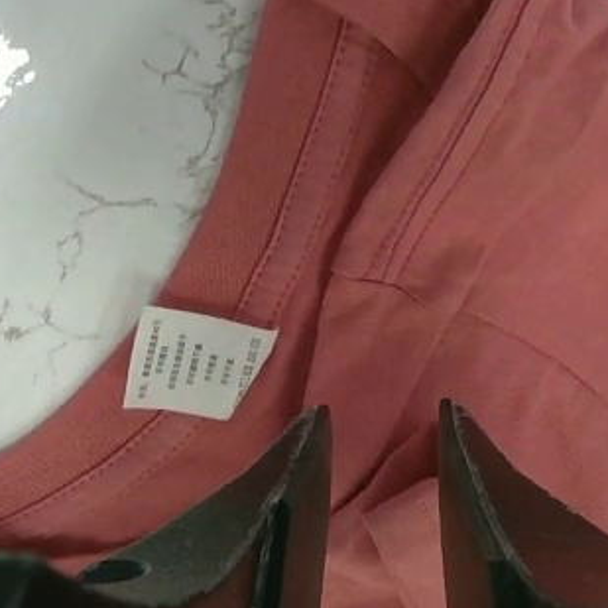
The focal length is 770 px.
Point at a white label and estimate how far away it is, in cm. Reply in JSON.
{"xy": [201, 364], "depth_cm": 18.9}
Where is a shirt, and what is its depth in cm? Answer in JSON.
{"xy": [575, 248], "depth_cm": 21.4}
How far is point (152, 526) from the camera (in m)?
0.202
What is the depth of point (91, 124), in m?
0.170
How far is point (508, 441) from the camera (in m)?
0.230
